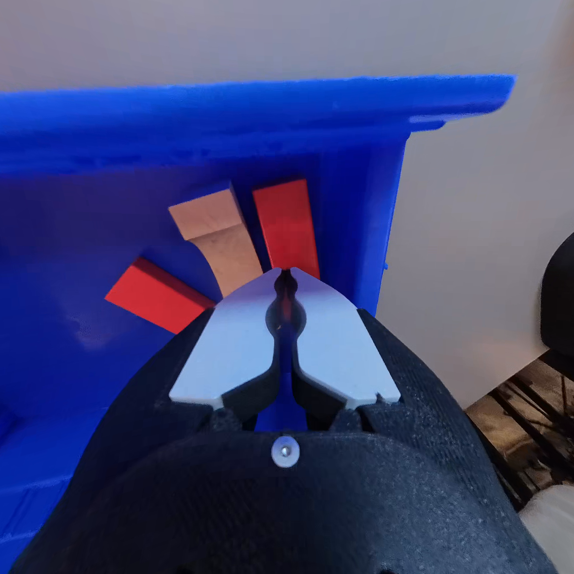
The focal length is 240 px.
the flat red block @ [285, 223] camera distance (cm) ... 13.4
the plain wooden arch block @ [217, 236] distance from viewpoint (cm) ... 12.7
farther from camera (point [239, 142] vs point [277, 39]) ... point [277, 39]
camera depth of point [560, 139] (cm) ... 15.6
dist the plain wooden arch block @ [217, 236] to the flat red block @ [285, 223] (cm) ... 3.8
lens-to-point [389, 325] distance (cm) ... 22.2
